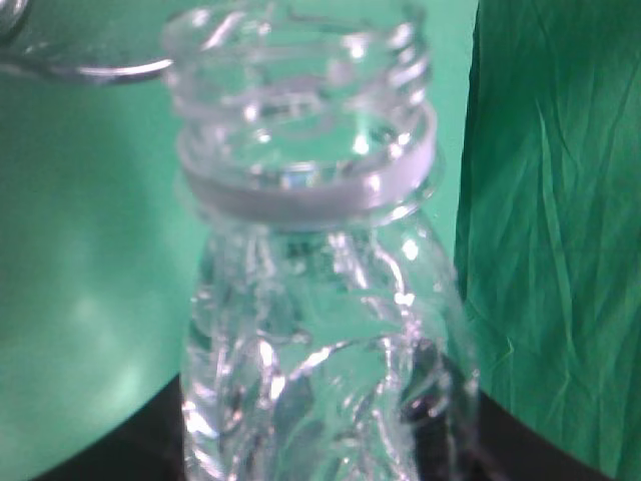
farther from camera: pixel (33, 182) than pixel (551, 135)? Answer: no
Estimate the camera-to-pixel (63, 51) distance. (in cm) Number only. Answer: 13.9
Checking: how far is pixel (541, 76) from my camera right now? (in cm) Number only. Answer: 41.5
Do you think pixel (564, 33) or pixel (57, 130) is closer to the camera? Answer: pixel (57, 130)
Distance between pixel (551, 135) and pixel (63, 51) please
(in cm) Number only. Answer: 37.1
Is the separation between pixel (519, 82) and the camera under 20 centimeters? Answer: no
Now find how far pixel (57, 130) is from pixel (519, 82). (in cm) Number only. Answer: 38.7
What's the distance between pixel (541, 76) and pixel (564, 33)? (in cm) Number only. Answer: 3.9
